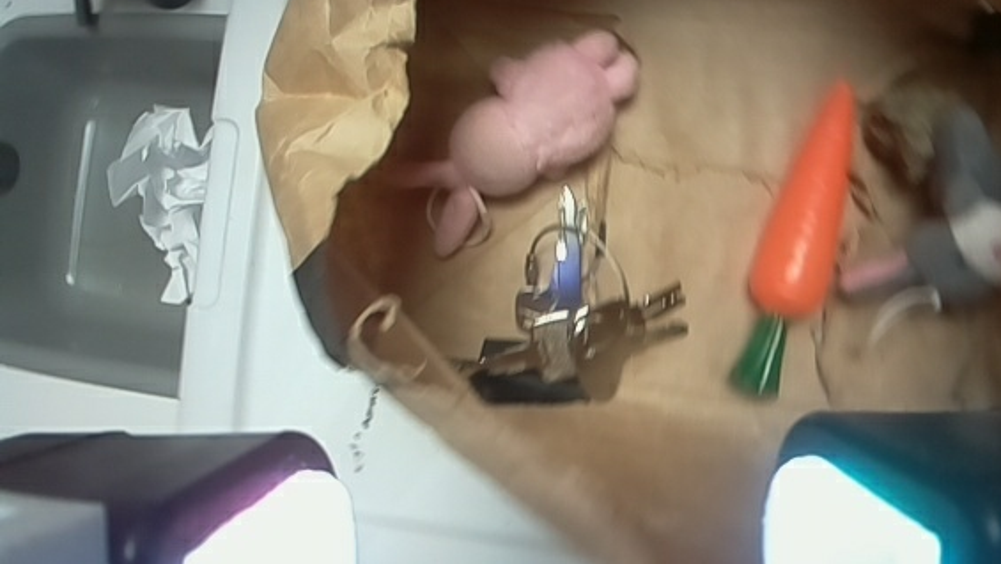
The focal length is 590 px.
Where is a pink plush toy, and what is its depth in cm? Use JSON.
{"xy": [550, 121], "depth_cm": 21.1}
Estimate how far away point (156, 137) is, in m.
0.285
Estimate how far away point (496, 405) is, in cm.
23.6
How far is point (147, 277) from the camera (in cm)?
29.8
